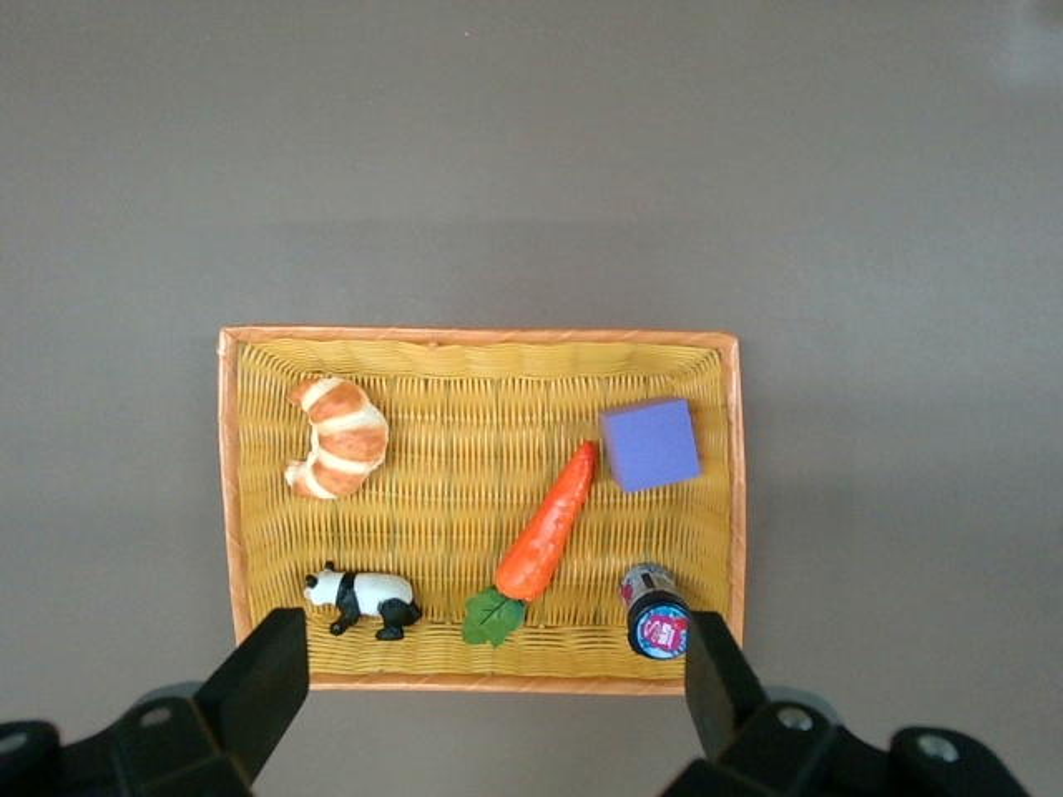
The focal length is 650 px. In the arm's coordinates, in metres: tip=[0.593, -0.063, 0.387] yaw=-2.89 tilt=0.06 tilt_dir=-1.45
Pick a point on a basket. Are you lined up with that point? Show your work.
Basket: at (489, 410)
Where the gripper would land: (522, 464)
Offset right in the image ≈ -0.027 m
Offset up in the image ≈ 0.047 m
Image right, in the arm's axes = (cos(yaw), sin(yaw)) = (cos(-2.89), sin(-2.89)) = (-0.969, -0.249)
Image up, in the arm's axes = (-sin(yaw), cos(yaw)) = (0.249, -0.969)
Move = offset right · image right + offset up · image up = -0.027 · (-0.969, -0.249) + 0.047 · (0.249, -0.969) = (0.038, -0.039) m
Goal = tip + move = (0.593, -0.063) + (0.038, -0.039) = (0.631, -0.102) m
Length of the move = √(0.038² + (-0.039)²) = 0.054 m
Lined up (within 0.02 m)? 0.054 ≥ 0.02, so no
